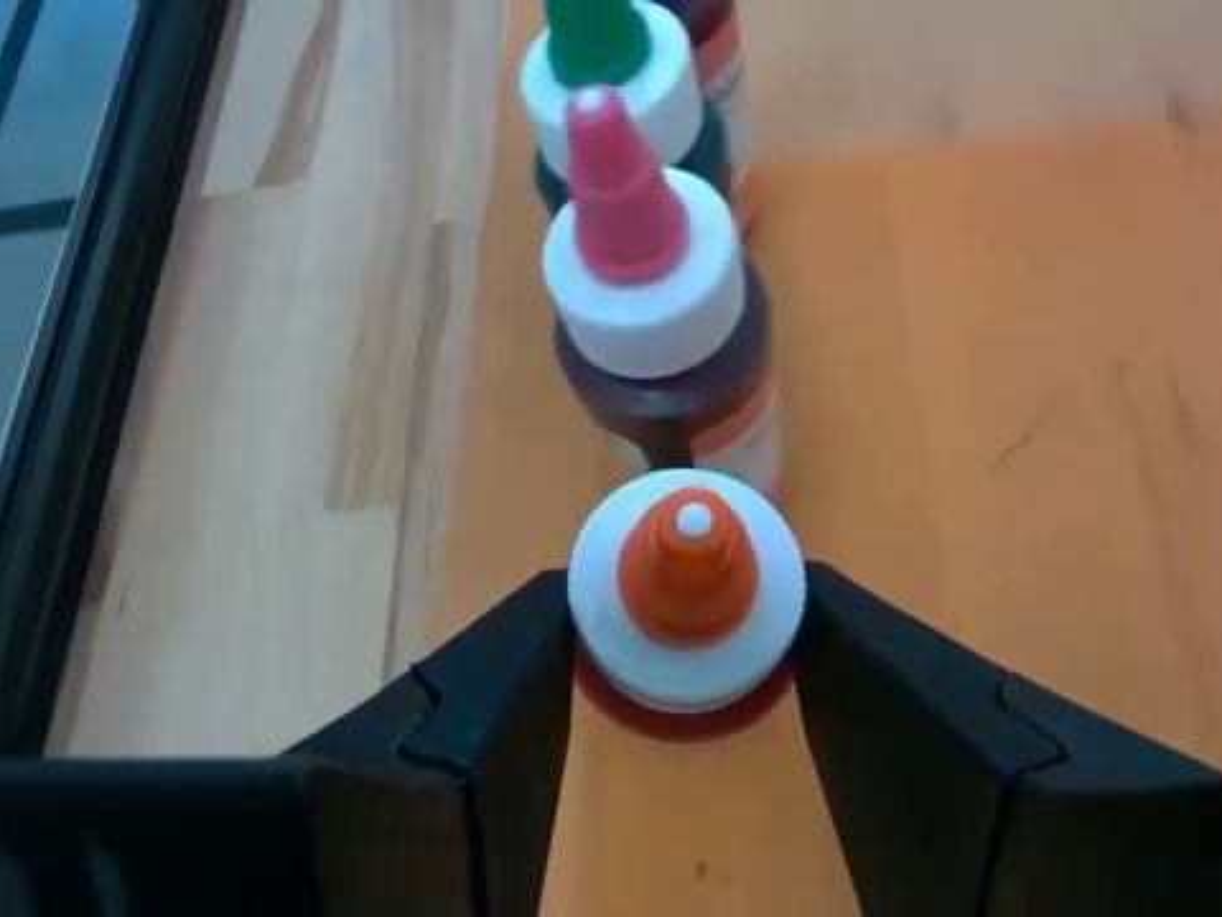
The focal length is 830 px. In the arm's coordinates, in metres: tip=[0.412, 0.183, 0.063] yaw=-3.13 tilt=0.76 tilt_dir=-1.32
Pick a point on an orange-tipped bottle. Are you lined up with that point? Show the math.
Orange-tipped bottle: pixel (683, 592)
Spot straight below the gripper: (690, 610)
Offset right in the image ≈ 0.003 m
Offset up in the image ≈ -0.004 m
Image right, in the arm's axes = (cos(yaw), sin(yaw)) = (cos(-3.13), sin(-3.13)) = (-1.000, -0.012)
Image up, in the arm's axes = (-sin(yaw), cos(yaw)) = (0.012, -1.000)
Move = offset right · image right + offset up · image up = 0.003 · (-1.000, -0.012) + (-0.004) · (0.012, -1.000) = (-0.003, 0.004) m
Goal = tip + move = (0.412, 0.183) + (-0.003, 0.004) = (0.409, 0.187) m
Distance to move = √((-0.003)² + 0.004²) = 0.005 m
Lined up (within 0.02 m)? 0.005 < 0.02, so yes
